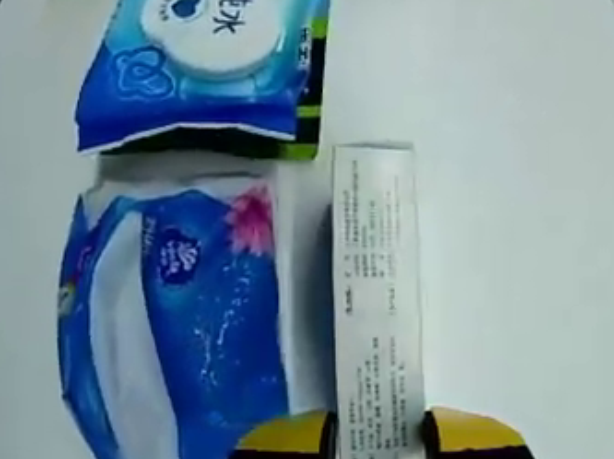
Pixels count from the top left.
Of the two, the blue soft tissue pack at pixel column 170, row 332 and the spot at column 452, row 354, which is closest to the camera? -> blue soft tissue pack at pixel column 170, row 332
Please report the distance between the lens and the long white printed carton at pixel column 378, row 295. (Unit: inches) -> 4.6
From where the camera is, is the spot at column 450, row 393 the more distant one compared to the spot at column 408, row 251? Yes or no? -> Yes.
How far is the long white printed carton at pixel column 378, row 295 from the blue soft tissue pack at pixel column 170, row 332 in inches? -> 2.7
Please report the distance between the lens and the spot at column 246, row 314. (Unit: inches) -> 5.2
how far away is the spot at column 592, row 17 from the camera in this shot
(Unit: inches) -> 8.3
